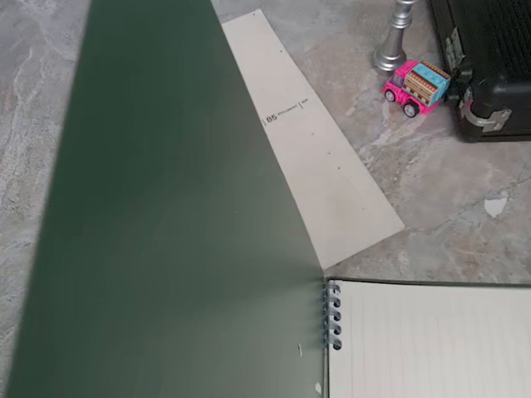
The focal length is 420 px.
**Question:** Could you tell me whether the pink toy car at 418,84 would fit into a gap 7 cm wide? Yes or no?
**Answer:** yes

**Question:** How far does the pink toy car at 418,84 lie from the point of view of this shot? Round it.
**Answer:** 35 cm

